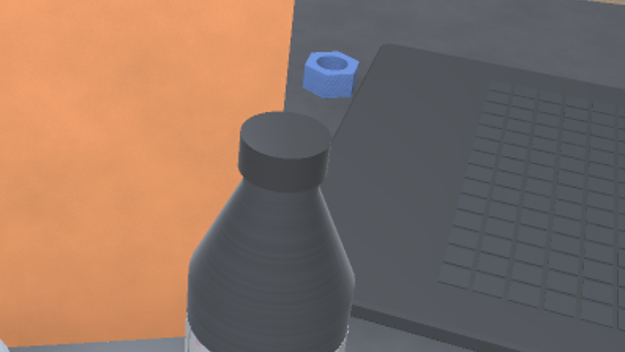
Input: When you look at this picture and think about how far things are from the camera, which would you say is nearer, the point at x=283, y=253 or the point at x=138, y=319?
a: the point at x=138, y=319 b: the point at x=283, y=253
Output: b
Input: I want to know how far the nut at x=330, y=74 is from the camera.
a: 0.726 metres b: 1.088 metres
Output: a
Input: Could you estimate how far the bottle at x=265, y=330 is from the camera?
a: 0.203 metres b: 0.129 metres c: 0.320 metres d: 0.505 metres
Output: c
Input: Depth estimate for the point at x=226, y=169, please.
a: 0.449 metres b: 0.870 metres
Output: a
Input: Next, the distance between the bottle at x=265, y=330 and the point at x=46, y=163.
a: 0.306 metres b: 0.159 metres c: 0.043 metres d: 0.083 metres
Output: b
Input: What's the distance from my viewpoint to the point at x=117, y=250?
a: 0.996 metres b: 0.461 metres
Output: b
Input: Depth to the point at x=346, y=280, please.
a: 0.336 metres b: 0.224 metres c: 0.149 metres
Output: a
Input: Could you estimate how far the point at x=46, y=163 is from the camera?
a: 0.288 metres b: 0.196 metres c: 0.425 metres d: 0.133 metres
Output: c
